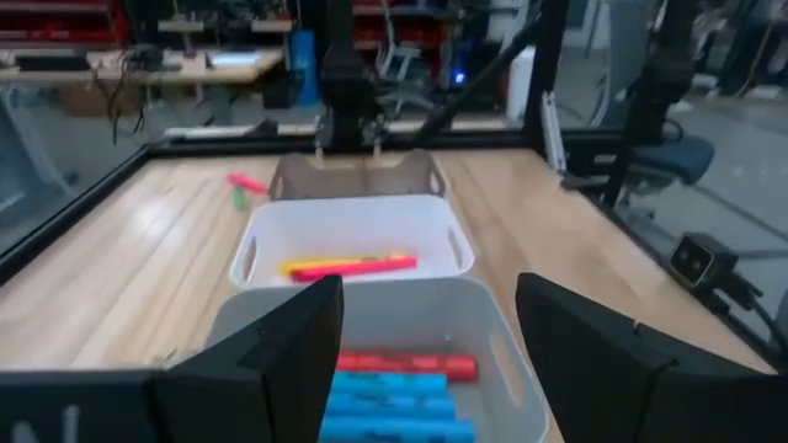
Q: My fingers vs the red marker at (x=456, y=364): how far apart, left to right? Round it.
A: Right: 0.04m
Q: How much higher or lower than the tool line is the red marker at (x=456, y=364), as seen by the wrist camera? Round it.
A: Down: 0.15m
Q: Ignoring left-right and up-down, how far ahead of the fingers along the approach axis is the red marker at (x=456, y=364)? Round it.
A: 0.16m
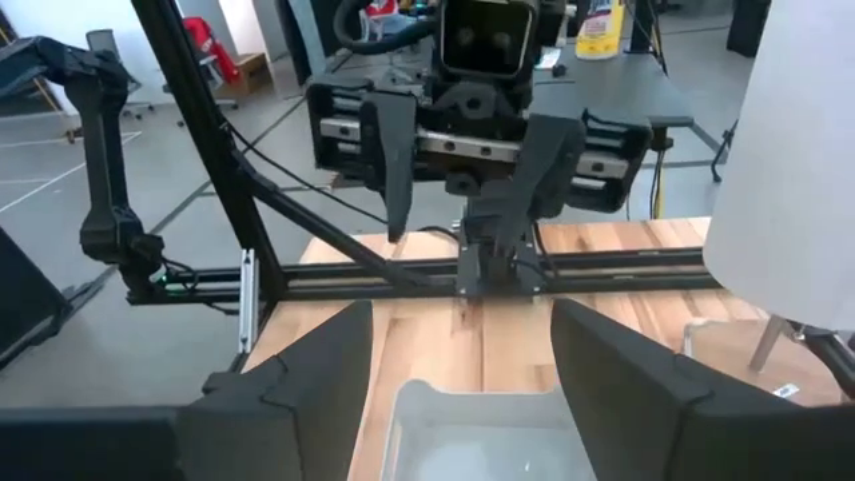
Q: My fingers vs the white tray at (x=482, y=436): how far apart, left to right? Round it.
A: Right: 0.05m
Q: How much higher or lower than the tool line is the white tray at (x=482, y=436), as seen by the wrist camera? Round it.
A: Down: 0.31m
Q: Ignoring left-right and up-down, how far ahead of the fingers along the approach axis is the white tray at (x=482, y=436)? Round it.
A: 0.27m
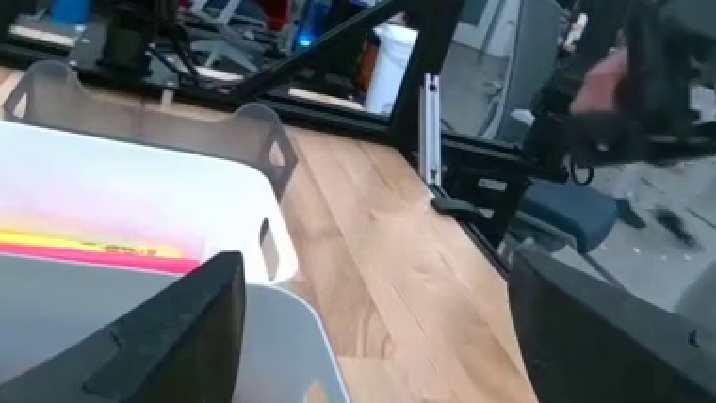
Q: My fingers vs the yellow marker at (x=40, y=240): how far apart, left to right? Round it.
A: Left: 0.19m
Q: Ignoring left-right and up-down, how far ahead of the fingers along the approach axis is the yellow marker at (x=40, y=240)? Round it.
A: 0.25m
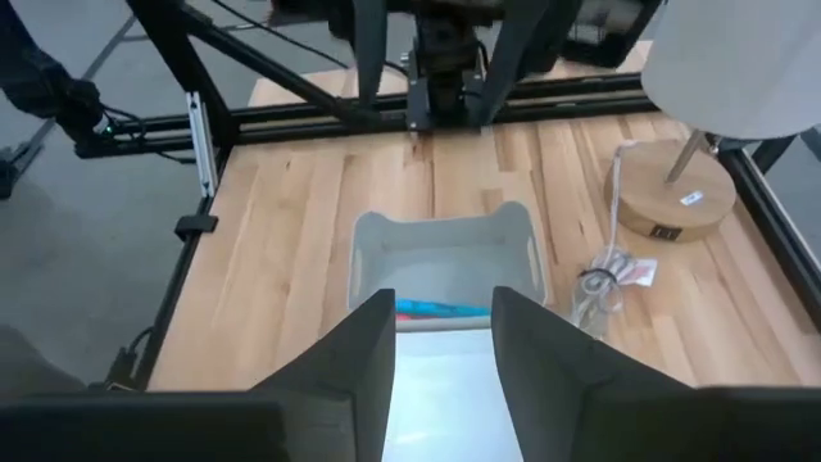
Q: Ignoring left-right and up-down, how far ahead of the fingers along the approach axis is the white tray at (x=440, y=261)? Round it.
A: 0.37m
